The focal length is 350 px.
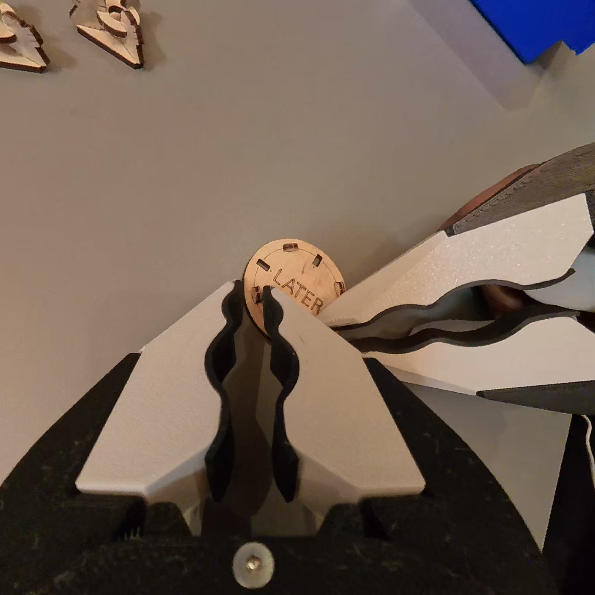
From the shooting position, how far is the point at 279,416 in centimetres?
8.0

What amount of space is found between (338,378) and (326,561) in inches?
1.77

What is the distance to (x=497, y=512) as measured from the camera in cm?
6.2

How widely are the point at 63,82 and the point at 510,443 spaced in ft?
0.91

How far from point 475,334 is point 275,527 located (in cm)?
10.8

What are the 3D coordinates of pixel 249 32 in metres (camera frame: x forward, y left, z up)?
(0.199, 0.028, 0.140)

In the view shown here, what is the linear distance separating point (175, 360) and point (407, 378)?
0.09 metres

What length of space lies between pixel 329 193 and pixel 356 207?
0.02 metres

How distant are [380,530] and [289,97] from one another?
0.20 meters

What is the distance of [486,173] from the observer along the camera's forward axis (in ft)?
0.86

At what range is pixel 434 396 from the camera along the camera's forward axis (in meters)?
0.19

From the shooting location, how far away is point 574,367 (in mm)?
133

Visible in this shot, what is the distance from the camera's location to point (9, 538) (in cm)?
4.8

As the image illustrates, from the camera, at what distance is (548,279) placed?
13.0cm

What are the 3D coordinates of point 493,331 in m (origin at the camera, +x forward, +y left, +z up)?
(0.141, -0.072, -0.014)

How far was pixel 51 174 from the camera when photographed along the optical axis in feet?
0.42

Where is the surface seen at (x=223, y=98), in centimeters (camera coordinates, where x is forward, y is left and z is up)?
(17.9, 3.8, 9.6)

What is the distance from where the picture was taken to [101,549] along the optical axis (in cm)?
4.5
